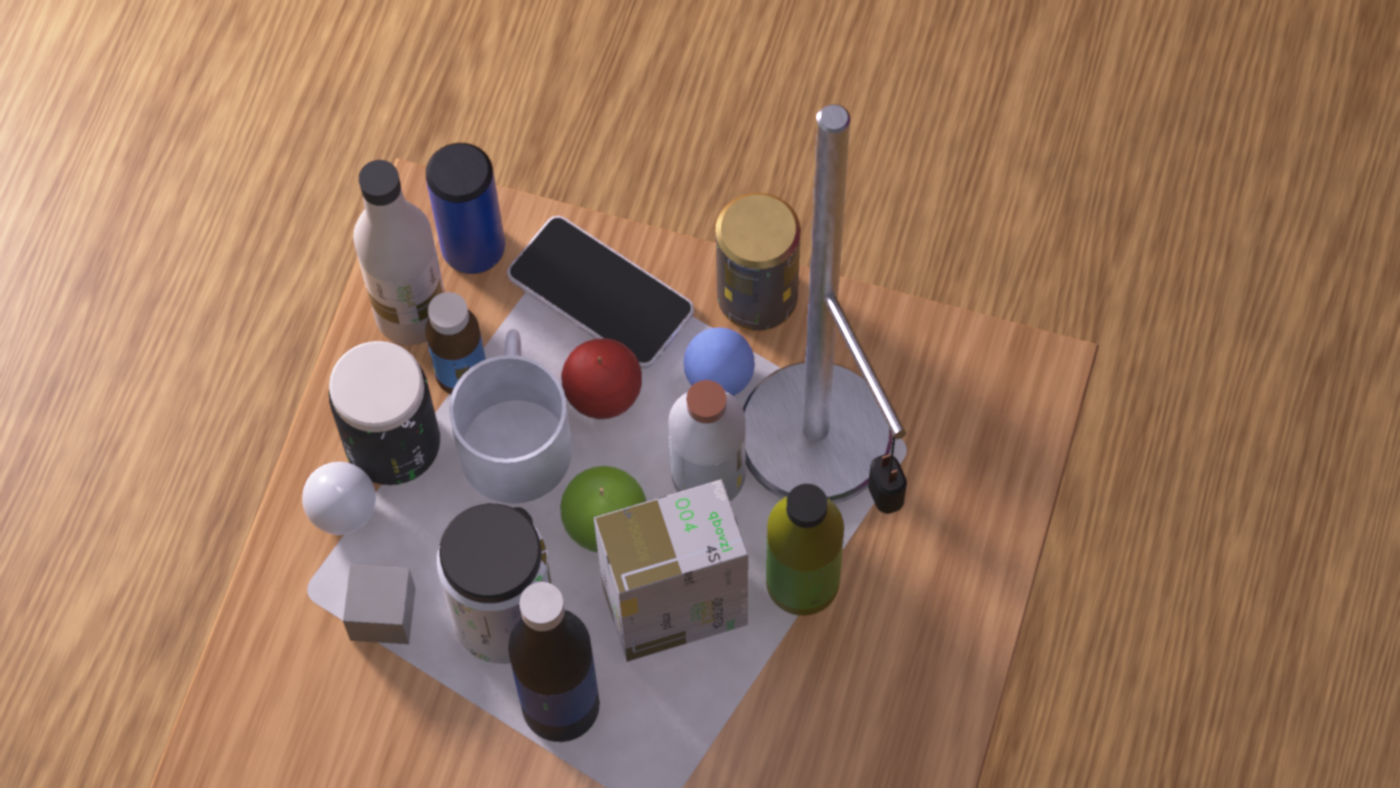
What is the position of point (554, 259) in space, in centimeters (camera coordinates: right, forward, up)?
(-11.9, 235.4, 11.0)

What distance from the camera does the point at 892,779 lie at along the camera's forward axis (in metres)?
2.183

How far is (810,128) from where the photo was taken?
311.7cm

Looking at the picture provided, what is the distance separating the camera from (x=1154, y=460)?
295.5 centimetres

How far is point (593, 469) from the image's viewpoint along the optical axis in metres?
2.231

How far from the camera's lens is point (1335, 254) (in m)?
3.047

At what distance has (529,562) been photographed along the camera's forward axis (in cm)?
210.0

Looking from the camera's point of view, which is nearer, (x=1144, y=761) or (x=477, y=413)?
(x=477, y=413)

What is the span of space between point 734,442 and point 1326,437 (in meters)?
0.996

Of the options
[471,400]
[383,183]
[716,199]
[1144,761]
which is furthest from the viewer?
[716,199]

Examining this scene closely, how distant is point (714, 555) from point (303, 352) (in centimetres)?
103.1

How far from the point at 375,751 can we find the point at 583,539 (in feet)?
0.740

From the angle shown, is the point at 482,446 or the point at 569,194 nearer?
the point at 482,446

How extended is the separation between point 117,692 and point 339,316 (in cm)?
69.7

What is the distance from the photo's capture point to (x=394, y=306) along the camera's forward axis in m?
2.269

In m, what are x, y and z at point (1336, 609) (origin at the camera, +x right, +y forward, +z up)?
(0.636, 2.887, -0.215)

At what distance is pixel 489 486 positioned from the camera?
2253mm

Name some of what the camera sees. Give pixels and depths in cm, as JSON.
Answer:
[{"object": "mug", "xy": [511, 426], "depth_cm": 229.9}, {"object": "bottle", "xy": [553, 666], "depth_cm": 205.6}]
